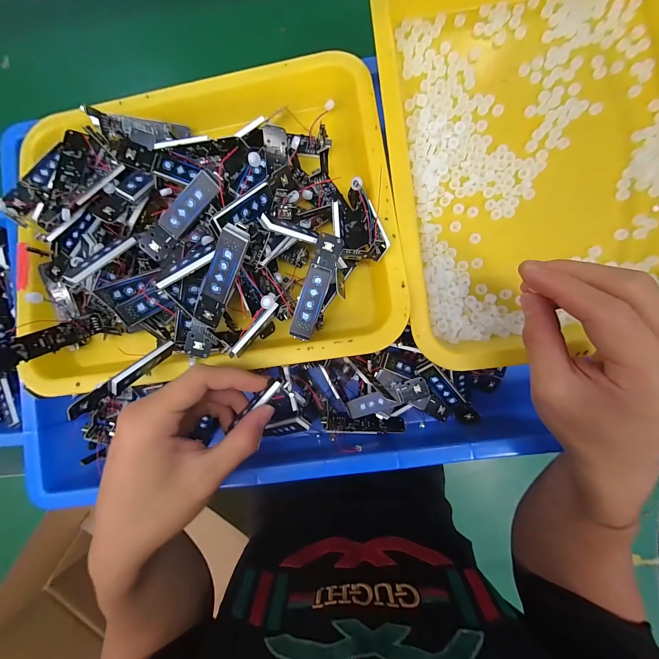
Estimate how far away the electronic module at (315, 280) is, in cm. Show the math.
Edge pixels: (334, 236), (301, 340)
Physical size: about 8.1 cm
Apparent size = sqrt((334 - 301)^2 + (340 - 236)^2) = 109 px
Focal length: about 290 px
Depth = focal length * physical size / apparent size = 290 * 8.1 / 109 = 21.6 cm
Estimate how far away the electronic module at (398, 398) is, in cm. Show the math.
Edge pixels: (348, 414), (428, 387)
Physical size: about 8.0 cm
Apparent size = sqrt((428 - 348)^2 + (414 - 387)^2) = 84 px
Depth = focal length * physical size / apparent size = 290 * 8.0 / 84 = 27.6 cm
